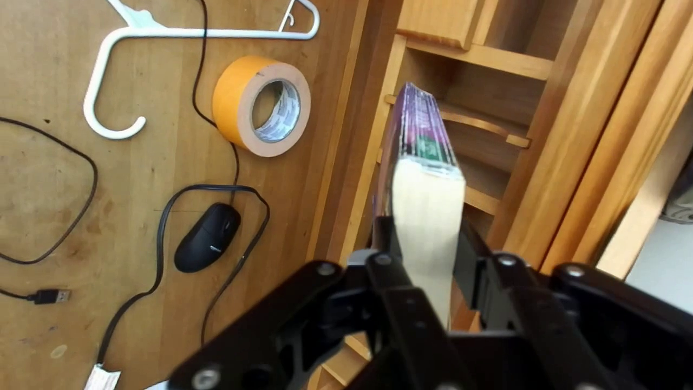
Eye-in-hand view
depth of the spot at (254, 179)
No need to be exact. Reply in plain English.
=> Somewhere near 57cm.
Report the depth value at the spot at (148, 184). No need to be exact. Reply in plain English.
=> It's 45cm away.
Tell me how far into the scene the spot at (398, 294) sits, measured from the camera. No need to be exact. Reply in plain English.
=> Depth: 10cm.
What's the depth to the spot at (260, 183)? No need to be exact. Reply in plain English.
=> The spot at (260, 183) sits about 59cm away.
